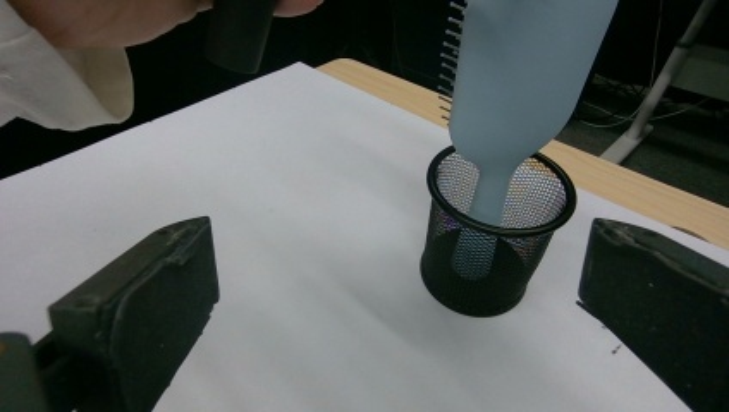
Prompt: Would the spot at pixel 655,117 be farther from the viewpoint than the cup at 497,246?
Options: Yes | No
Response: Yes

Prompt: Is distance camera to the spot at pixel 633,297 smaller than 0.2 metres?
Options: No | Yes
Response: Yes

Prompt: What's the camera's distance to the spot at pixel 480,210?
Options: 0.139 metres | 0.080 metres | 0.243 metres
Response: 0.243 metres

